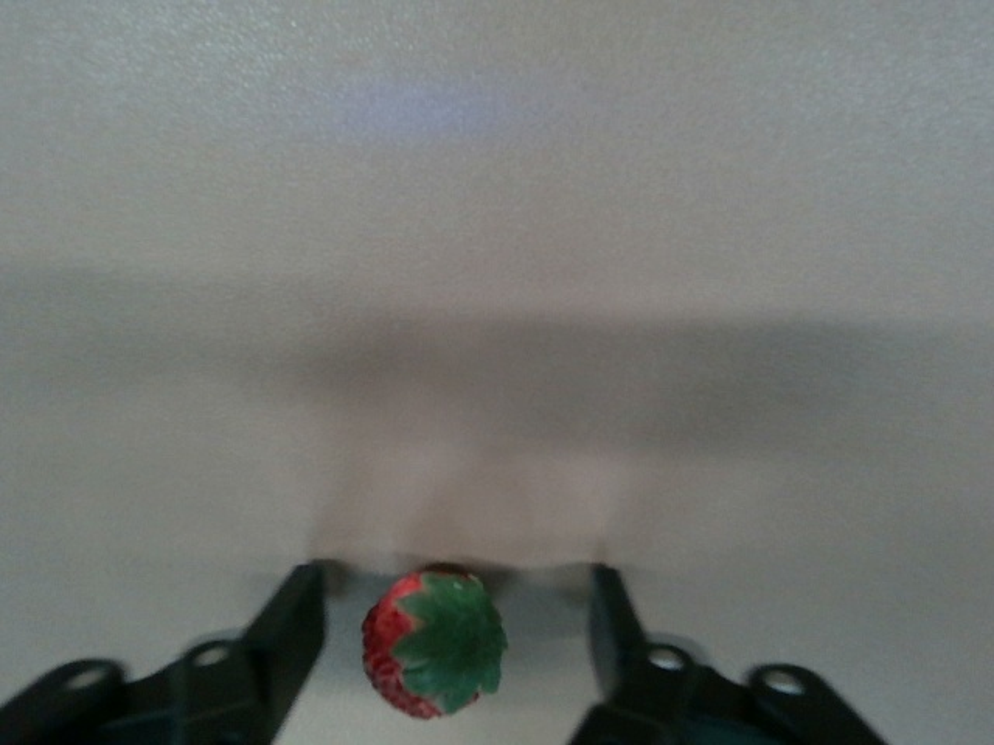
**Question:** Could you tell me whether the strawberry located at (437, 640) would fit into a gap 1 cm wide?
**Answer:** No.

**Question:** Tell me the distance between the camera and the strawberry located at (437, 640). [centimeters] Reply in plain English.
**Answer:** Close to 13.1 cm.

